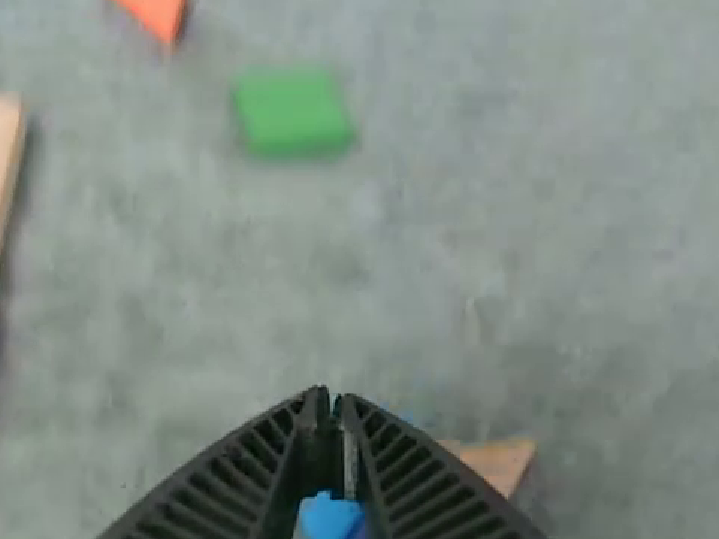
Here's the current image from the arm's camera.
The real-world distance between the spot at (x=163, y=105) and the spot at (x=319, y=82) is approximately 6 cm.
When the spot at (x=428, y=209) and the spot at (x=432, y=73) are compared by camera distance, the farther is the spot at (x=432, y=73).
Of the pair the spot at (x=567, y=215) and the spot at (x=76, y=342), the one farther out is the spot at (x=567, y=215).
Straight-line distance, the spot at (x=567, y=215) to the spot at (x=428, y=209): 5 cm.
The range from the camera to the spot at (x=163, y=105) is 24 cm.
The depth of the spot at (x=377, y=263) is 22 cm.
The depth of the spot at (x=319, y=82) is 25 cm.
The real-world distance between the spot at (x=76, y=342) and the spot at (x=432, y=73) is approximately 16 cm.
